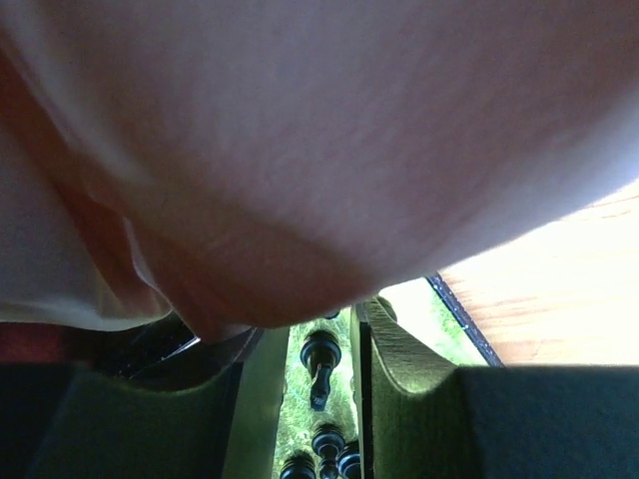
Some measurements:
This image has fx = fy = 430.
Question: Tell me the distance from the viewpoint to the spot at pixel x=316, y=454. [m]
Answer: 0.208

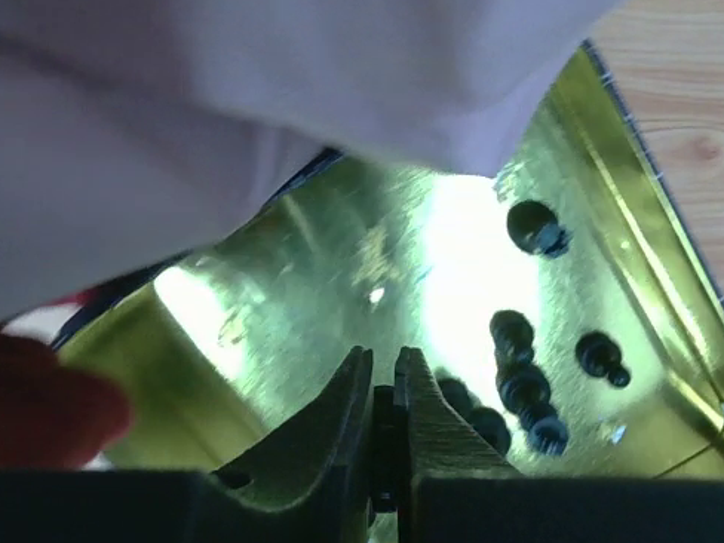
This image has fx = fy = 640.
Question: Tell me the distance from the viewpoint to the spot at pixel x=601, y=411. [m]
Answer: 0.231

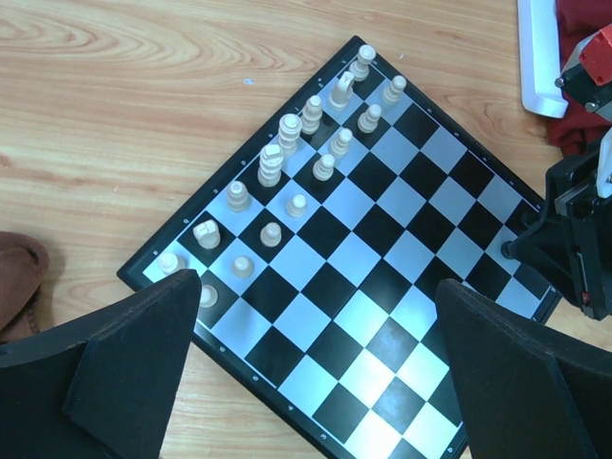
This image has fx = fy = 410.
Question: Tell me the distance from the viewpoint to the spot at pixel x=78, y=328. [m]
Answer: 0.092

